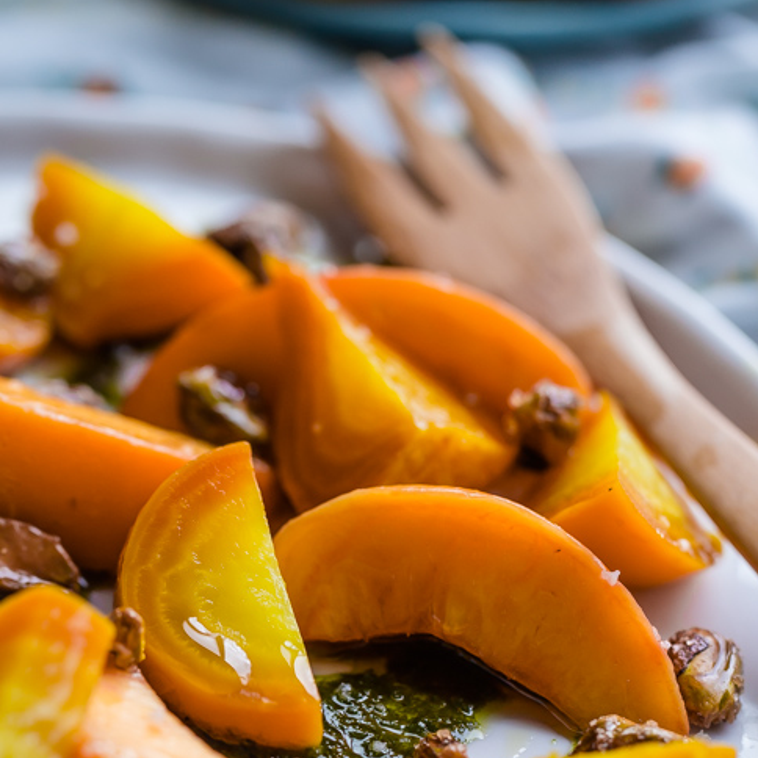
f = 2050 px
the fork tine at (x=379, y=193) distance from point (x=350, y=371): 8.1 cm
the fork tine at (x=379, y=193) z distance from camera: 40.3 cm
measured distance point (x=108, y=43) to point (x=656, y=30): 13.4 cm
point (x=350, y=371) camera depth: 33.4 cm
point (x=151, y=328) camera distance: 36.9 cm
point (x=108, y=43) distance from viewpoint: 47.3 cm
